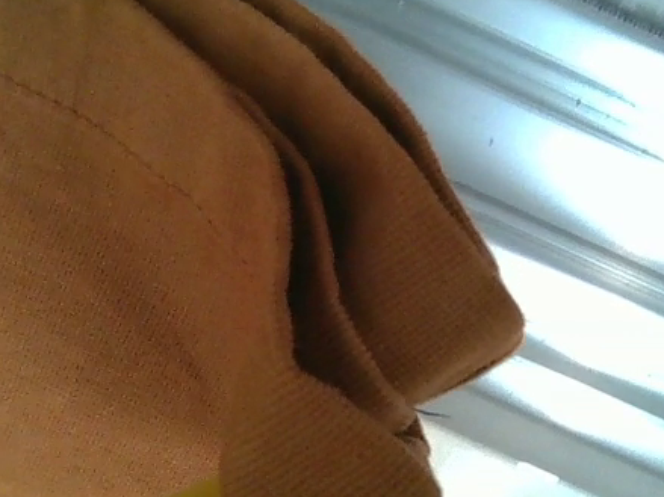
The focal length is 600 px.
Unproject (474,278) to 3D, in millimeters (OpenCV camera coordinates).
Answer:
(22, 5, 94)

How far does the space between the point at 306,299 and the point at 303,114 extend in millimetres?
33

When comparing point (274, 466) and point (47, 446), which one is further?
point (47, 446)

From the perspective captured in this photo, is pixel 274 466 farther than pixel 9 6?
No

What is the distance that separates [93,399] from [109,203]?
0.139 feet

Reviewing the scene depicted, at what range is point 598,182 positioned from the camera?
11.2 centimetres

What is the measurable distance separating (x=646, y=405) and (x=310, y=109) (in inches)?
3.31

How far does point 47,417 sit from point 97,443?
1.3 centimetres

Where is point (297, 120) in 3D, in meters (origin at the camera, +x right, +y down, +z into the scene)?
(-0.006, -0.022, 0.101)

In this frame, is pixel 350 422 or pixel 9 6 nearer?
pixel 350 422

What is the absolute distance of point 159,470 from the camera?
0.12 meters

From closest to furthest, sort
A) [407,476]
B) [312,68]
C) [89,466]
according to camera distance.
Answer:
[407,476] → [312,68] → [89,466]

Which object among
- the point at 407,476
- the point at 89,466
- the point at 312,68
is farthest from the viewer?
the point at 89,466

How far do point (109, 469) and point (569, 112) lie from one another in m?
0.12

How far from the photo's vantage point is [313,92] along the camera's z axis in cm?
10.0

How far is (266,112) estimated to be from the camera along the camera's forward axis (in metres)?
0.10

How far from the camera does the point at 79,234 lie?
11.6cm

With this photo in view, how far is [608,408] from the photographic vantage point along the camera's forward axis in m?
0.11

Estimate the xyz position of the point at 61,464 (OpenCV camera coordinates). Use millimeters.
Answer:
(-61, 48, 126)

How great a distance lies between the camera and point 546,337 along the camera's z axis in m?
0.12

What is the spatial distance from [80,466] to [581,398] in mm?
105

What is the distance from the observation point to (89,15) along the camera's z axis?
10.7 cm

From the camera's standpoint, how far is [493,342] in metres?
0.10
